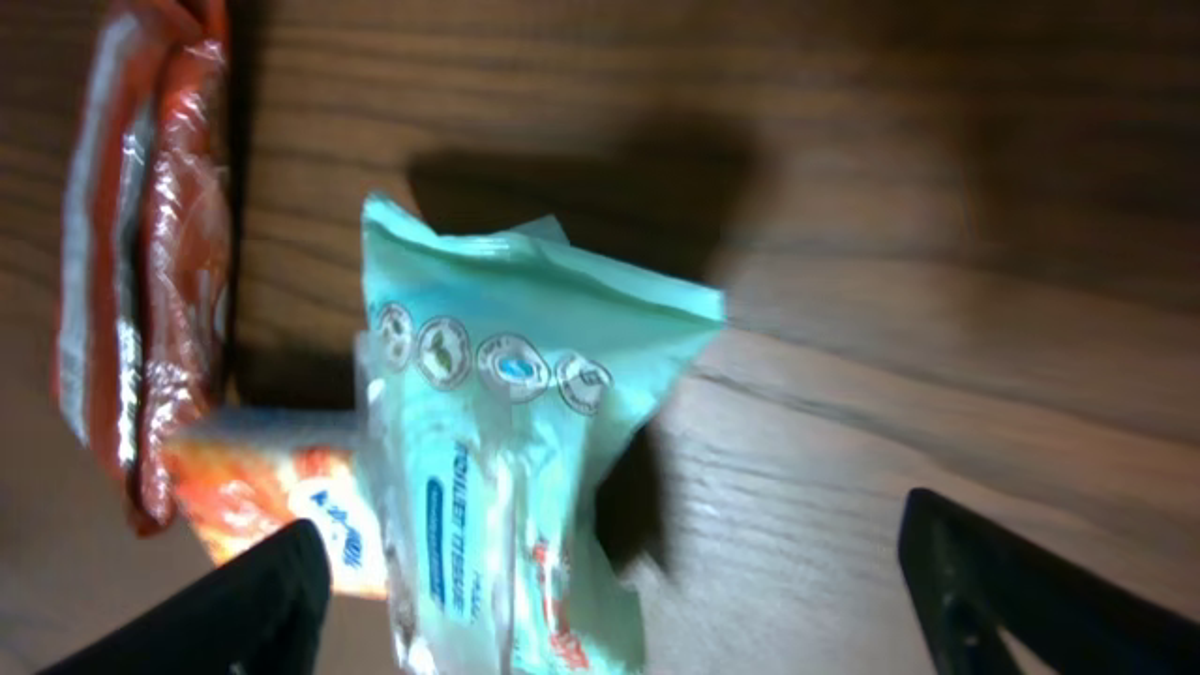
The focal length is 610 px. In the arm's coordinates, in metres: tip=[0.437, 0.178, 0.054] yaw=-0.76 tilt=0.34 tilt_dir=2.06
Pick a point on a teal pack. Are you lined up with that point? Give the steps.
Teal pack: at (531, 345)
Going straight down, the gripper lands at: (673, 407)
Error right in the image: about -0.019 m
Error up in the image: about 0.026 m
Image right, in the arm's axes = (cos(yaw), sin(yaw)) = (cos(-0.76), sin(-0.76)) = (0.725, -0.689)
Image up, in the arm's axes = (-sin(yaw), cos(yaw)) = (0.689, 0.725)
Move = error right * image right + error up * image up = -0.019 * (0.725, -0.689) + 0.026 * (0.689, 0.725) = (0.004, 0.032) m
Goal = tip + move = (0.437, 0.178) + (0.004, 0.032) = (0.441, 0.210) m
Distance to move = sqrt(0.004^2 + 0.032^2) = 0.032 m
Lined up (within 0.02 m)? 0.032 >= 0.02, so no
